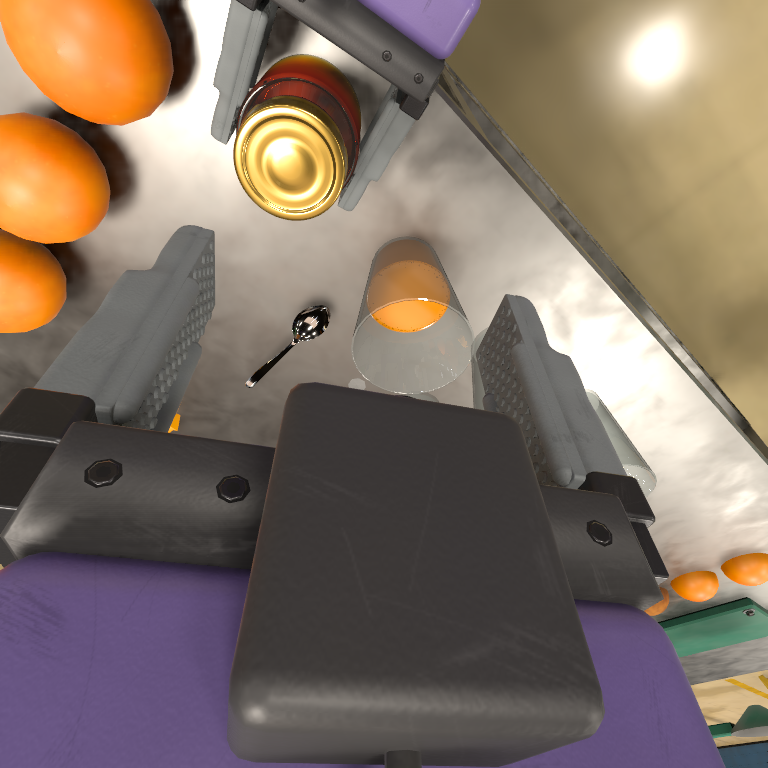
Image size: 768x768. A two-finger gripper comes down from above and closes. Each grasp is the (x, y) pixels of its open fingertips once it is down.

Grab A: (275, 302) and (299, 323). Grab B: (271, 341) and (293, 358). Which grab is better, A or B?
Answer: B

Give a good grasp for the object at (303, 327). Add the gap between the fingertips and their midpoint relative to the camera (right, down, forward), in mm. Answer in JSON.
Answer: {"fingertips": [[277, 334], [301, 349]], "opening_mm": 27, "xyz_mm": [-91, -40, 436]}

